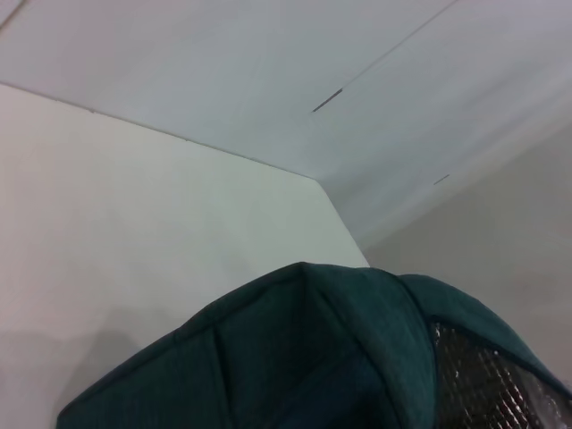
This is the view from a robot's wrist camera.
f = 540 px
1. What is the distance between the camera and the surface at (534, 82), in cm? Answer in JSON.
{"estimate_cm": 102}
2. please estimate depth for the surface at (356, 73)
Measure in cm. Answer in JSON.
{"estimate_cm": 64}
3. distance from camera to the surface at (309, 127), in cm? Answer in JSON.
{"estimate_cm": 70}
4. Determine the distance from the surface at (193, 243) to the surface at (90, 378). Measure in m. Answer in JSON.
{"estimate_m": 0.19}
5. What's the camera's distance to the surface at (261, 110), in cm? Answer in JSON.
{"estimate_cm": 60}
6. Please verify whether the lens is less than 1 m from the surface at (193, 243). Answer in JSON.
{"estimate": true}
